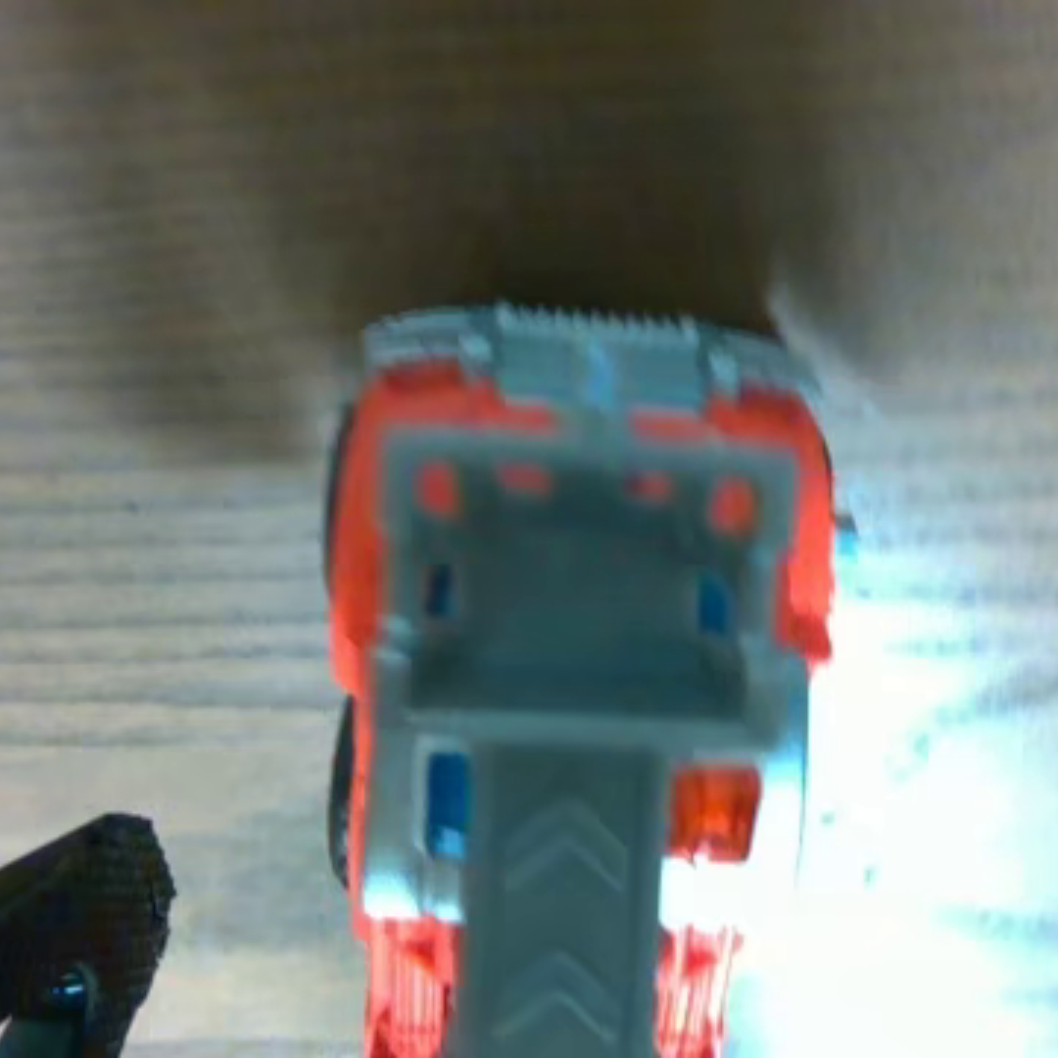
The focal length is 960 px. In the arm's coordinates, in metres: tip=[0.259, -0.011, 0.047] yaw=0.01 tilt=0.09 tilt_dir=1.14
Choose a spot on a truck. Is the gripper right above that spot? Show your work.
Truck: pixel (580, 648)
Spot straight below the gripper: (596, 869)
Error right in the image ≈ -0.002 m
Error up in the image ≈ 0.022 m
Image right, in the arm's axes = (cos(yaw), sin(yaw)) = (cos(0.01), sin(0.01)) = (1.000, 0.010)
Image up, in the arm's axes = (-sin(yaw), cos(yaw)) = (-0.010, 1.000)
Move = error right × image right + error up × image up = -0.002 × (1.000, 0.010) + 0.022 × (-0.010, 1.000) = (-0.002, 0.022) m
New position = tip + move = (0.259, -0.011) + (-0.002, 0.022) = (0.257, 0.011) m
Distance to move = √((-0.002)² + 0.022²) = 0.022 m
Lined up (within 0.02 m)? 0.022 ≥ 0.02, so no
